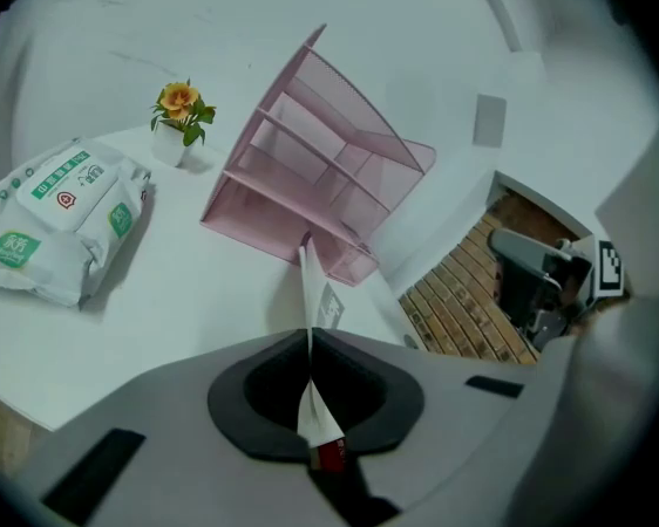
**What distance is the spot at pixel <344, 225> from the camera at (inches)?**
13.2in.

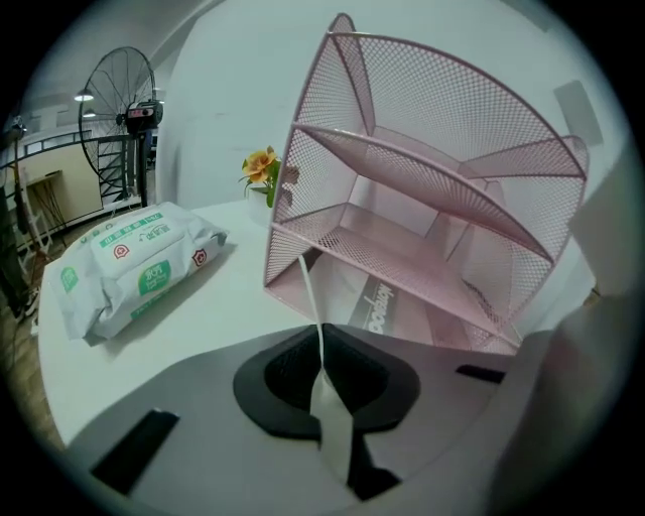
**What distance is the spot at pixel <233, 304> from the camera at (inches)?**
5.2in.

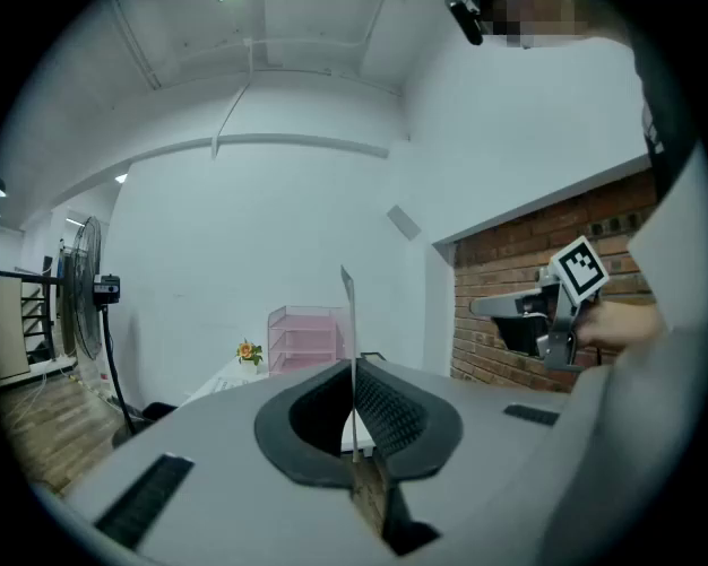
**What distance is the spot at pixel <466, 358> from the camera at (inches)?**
30.0in.

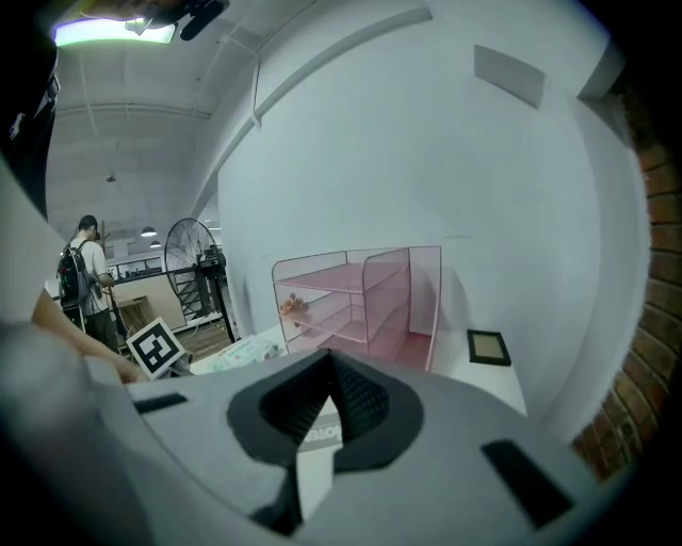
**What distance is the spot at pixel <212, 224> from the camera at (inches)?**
134.6in.

